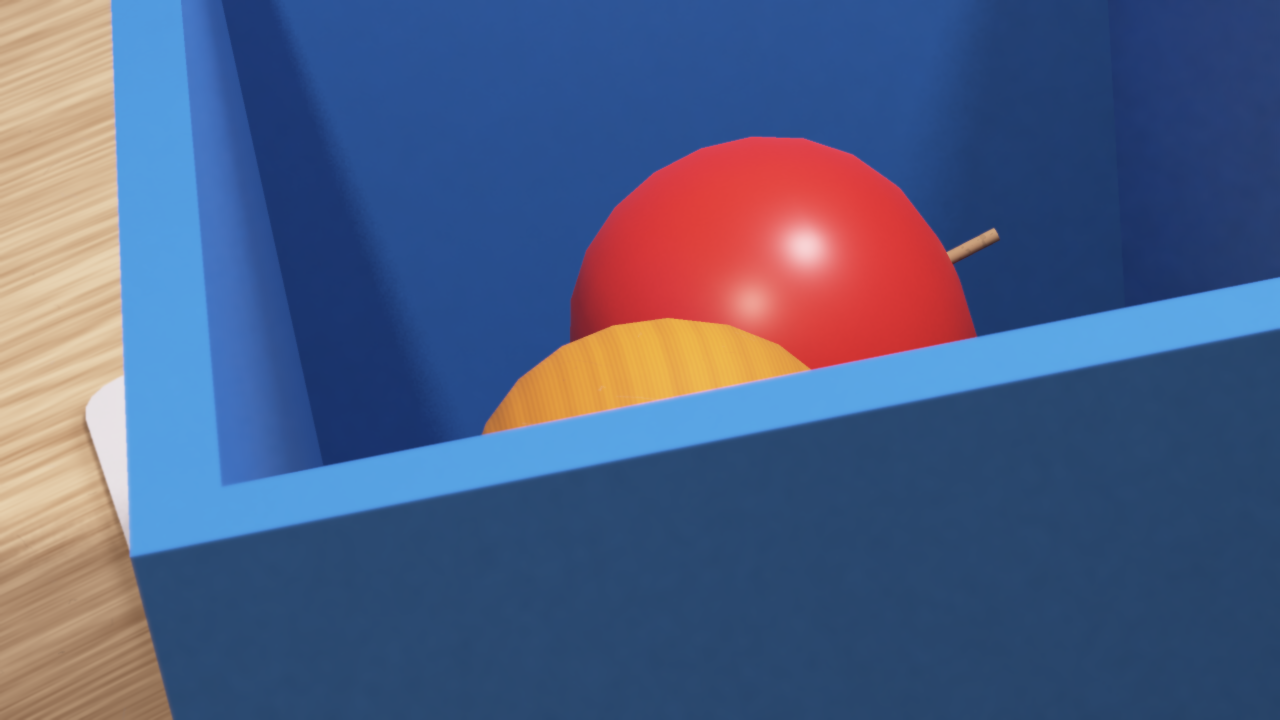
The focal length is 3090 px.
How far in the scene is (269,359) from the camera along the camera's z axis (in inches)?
20.24

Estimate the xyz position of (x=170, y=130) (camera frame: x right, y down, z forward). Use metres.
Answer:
(-0.064, -0.031, 0.419)

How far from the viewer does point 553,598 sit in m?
0.342

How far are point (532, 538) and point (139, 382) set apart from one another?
0.056 meters

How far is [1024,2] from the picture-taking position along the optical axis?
640mm

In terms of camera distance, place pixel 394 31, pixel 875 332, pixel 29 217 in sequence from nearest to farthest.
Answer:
pixel 875 332
pixel 394 31
pixel 29 217

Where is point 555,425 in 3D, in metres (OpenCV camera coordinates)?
(-0.009, 0.007, 0.342)

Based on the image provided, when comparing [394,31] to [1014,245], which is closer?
[394,31]

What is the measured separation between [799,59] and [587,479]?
314 mm

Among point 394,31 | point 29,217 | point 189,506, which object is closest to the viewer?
point 189,506

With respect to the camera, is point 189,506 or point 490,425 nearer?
point 189,506

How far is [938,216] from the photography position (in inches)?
26.06

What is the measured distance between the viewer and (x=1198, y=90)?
58.7cm

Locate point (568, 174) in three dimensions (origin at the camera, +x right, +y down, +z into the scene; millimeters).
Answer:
(-15, -39, 643)

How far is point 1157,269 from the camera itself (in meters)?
0.646

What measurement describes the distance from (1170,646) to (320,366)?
325mm

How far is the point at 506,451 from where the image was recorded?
1.113 feet

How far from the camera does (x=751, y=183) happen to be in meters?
0.539

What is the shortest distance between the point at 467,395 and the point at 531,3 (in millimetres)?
92

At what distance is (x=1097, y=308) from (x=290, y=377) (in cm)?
19.2

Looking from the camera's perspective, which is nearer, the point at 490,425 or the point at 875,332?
the point at 490,425

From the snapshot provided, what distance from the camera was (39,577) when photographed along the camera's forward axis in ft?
2.413

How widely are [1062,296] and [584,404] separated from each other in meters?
0.261
